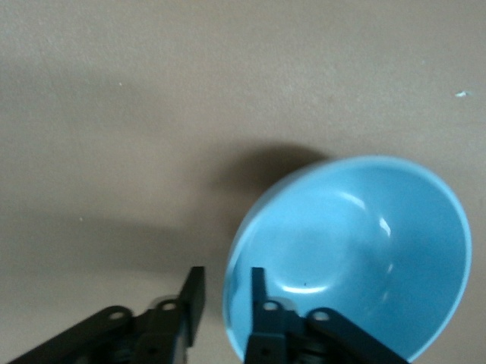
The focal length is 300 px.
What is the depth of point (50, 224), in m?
0.162
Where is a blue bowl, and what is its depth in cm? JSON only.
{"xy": [361, 236], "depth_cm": 18.6}
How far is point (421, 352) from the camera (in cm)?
16.7
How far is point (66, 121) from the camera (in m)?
0.149
